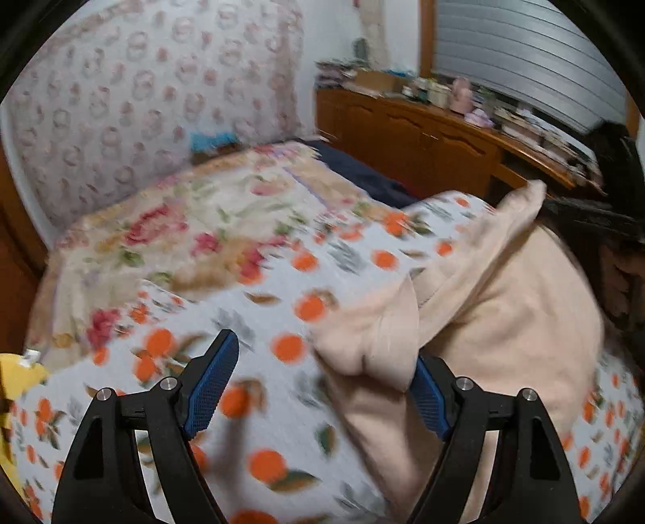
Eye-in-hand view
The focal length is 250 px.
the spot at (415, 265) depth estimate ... 187 millimetres
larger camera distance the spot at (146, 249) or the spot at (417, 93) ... The spot at (417, 93)
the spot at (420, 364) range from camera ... 87 millimetres
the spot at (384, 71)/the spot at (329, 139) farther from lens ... The spot at (329, 139)
